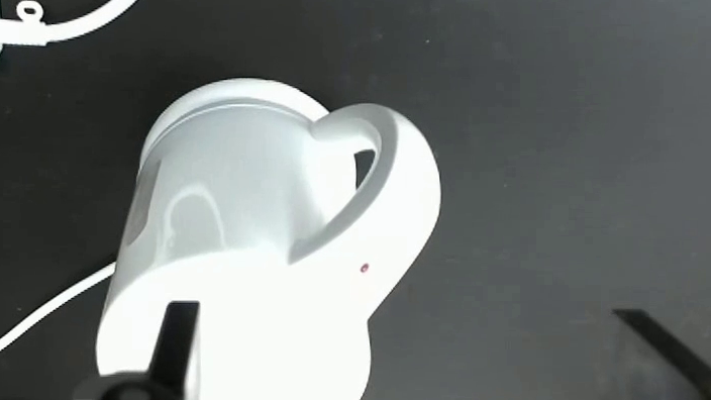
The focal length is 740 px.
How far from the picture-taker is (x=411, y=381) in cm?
58.8

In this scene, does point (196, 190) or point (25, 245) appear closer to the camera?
point (196, 190)

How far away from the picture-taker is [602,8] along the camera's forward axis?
0.441 m

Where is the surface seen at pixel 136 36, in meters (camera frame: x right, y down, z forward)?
(-0.126, -0.094, 0.422)

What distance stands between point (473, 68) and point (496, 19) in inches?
1.18

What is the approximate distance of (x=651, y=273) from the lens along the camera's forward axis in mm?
546

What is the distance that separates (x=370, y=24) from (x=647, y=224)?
0.780ft

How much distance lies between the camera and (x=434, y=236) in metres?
0.515

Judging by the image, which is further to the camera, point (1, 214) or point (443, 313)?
point (443, 313)

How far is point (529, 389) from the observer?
601mm

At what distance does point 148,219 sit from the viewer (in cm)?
33.7

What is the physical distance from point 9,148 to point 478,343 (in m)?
0.363

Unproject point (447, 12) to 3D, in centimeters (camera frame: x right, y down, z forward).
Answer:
(5.0, -10.5, 43.4)

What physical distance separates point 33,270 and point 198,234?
247 mm

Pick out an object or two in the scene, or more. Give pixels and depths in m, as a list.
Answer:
- kettle (250, 285): 0.305 m

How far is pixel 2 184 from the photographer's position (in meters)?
0.463

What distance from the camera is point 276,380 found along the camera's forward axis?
32.7cm

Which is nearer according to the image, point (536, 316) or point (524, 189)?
point (524, 189)
